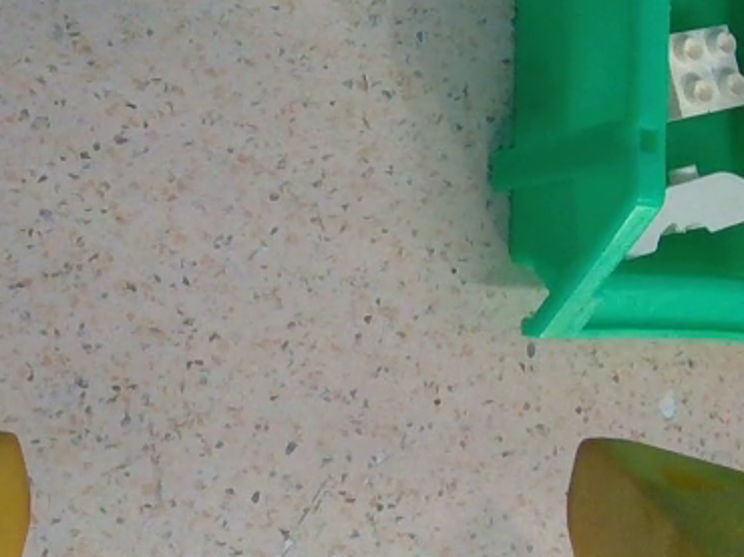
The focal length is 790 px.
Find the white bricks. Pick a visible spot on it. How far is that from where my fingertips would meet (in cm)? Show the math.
Where the fingertips would meet: pixel (296, 479), depth ≈ 9.3 cm
White bricks: pixel (706, 73), depth ≈ 29.1 cm
Ahead = object depth - fingertip depth = 29.1 - 9.3 = 19.8 cm
Right of the fingertips ≈ 15.6 cm
Down from the fingertips ≈ -7.9 cm
Total distance = sqrt(ahead^2 + right^2 + down^2) = sqrt(19.8^2 + 15.6^2 + (-7.9)^2) = 26.4 cm
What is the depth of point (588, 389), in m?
0.29
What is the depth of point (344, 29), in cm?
27.6
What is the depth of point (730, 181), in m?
0.27
